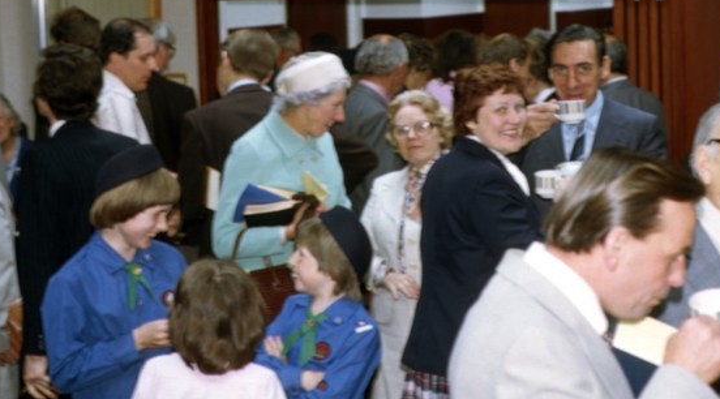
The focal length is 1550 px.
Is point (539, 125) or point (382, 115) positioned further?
point (382, 115)

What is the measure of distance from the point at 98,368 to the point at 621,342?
6.50 feet

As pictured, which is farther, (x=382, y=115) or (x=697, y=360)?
(x=382, y=115)

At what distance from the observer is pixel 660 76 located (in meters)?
8.73

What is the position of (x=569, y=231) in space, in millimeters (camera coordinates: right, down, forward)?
(347, 53, 2561)

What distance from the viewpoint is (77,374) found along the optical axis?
14.9ft

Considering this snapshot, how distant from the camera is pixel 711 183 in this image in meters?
3.67

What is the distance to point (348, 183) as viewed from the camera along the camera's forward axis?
6631 millimetres

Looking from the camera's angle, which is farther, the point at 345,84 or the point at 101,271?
the point at 345,84

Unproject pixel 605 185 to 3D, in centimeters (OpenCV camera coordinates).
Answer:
(41, -2, 258)

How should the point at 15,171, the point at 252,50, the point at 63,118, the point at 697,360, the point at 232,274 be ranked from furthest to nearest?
the point at 15,171, the point at 252,50, the point at 63,118, the point at 232,274, the point at 697,360

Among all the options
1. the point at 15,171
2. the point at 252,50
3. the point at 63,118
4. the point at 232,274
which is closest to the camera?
the point at 232,274

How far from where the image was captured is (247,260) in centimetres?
558

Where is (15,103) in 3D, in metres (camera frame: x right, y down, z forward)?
(-2.11, -0.59, 9.49)

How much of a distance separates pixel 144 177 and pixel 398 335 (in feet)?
5.14

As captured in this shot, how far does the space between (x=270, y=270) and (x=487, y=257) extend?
1.16 m

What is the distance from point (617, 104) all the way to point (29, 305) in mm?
2424

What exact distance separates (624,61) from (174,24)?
116 inches

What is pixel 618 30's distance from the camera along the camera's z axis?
8.73 m

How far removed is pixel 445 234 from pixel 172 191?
0.84 meters

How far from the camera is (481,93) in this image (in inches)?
195

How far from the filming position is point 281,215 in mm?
5555

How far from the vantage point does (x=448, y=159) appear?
486cm
